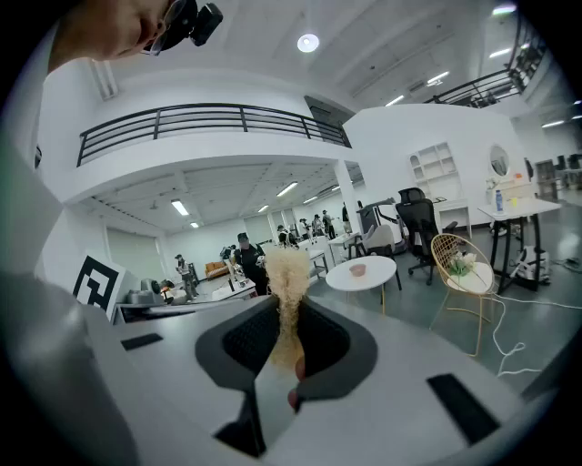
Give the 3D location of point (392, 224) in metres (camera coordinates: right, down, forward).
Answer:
(1.929, -0.091, 2.295)

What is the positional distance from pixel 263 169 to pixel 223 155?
1410 millimetres

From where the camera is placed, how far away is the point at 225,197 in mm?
3911

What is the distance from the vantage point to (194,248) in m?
5.267

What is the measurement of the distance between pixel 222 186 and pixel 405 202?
3.605 m

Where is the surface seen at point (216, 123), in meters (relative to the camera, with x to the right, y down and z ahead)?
(-1.308, -1.842, 1.858)

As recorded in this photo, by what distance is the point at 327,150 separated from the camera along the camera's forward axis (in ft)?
9.537

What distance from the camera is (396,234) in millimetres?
2283

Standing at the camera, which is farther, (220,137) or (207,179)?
(207,179)

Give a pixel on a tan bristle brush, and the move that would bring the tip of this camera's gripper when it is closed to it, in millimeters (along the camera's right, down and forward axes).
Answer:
(287,272), offset (4, -21, -8)

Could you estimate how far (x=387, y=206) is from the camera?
225.8 centimetres

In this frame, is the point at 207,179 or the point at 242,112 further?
the point at 207,179

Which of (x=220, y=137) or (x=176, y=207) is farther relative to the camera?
(x=176, y=207)

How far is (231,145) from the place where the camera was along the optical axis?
179.4 cm

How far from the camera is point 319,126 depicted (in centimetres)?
307.9

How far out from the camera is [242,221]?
6.336 meters

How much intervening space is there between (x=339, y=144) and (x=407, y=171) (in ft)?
6.779

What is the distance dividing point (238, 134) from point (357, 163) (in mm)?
3310
